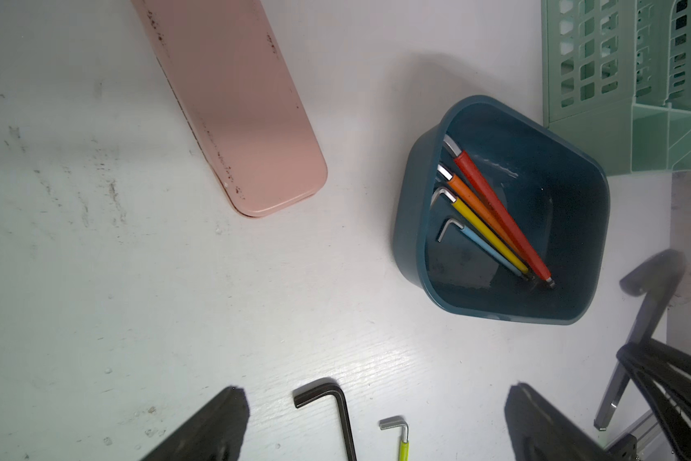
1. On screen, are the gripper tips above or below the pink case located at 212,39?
Below.
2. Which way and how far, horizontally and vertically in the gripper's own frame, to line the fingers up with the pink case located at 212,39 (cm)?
left 10.1, then up 11.5
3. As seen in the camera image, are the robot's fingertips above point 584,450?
Yes.
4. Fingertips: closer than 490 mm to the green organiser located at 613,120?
Yes.
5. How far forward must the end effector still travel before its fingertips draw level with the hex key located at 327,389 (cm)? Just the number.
9.7
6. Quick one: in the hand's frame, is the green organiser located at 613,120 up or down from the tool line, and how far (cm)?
up 6.5
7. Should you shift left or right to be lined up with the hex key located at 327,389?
left
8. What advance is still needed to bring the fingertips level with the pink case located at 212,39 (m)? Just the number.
0.140
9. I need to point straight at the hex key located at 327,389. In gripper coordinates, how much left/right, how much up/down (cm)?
left 4.4, then down 12.7
